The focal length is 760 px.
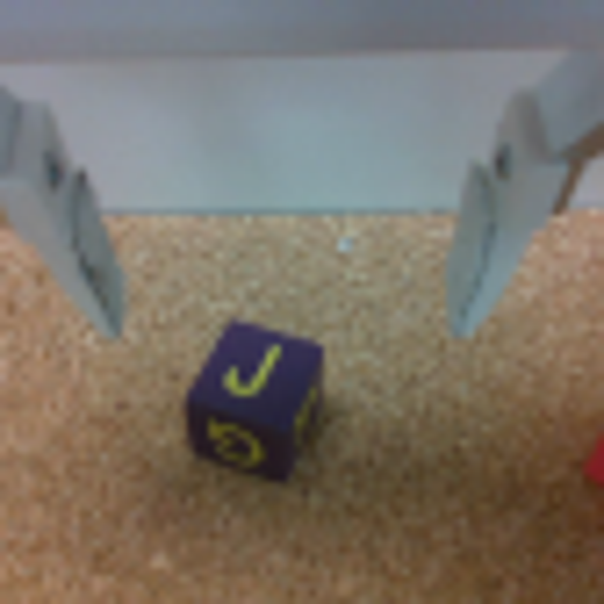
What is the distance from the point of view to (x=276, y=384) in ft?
0.782

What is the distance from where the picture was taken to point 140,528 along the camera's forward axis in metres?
0.245

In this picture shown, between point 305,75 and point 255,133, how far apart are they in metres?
0.033

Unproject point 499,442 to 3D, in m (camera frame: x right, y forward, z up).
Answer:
(0.066, 0.264, -0.048)

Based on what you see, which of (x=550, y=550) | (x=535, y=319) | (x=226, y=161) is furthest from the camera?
(x=226, y=161)

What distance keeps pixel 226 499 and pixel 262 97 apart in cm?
16.2

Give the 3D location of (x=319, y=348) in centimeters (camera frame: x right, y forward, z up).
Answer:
(0.4, 24.9, -1.5)

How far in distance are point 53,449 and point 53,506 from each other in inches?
0.86

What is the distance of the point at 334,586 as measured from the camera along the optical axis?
0.232 m

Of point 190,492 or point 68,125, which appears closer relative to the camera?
point 190,492

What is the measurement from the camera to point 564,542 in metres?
0.240

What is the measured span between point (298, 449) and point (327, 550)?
0.033 metres

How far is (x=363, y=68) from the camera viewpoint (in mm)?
303

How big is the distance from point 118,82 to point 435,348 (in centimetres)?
16.5

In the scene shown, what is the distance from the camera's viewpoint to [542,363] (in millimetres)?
286

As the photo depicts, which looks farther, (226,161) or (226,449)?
(226,161)

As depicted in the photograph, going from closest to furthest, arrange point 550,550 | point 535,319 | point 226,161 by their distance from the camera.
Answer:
point 550,550 → point 535,319 → point 226,161

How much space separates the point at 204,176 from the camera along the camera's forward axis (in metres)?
0.335

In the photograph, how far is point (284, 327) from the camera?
0.299 metres

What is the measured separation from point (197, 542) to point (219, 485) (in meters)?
0.020

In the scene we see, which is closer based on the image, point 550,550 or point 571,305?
point 550,550

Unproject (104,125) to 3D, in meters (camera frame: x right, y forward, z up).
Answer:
(-0.086, 0.319, 0.075)

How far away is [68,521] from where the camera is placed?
247 millimetres
